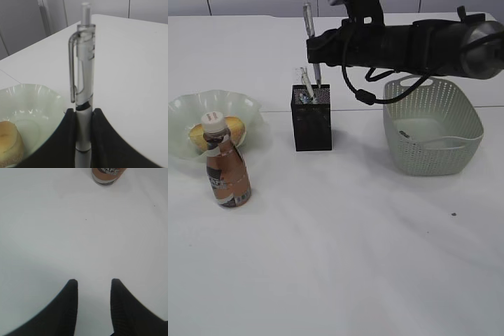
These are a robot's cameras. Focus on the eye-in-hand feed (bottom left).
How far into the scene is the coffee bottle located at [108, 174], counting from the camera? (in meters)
0.302 meters, roughly.
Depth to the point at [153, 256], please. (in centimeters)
Roughly 35.8 centimeters.
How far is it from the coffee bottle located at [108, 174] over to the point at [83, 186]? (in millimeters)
That's roughly 60 millimeters.
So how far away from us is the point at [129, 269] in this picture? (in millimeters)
It's roughly 347 millimeters from the lens.
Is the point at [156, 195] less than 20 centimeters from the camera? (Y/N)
N
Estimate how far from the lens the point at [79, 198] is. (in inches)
The depth is 13.3 inches.
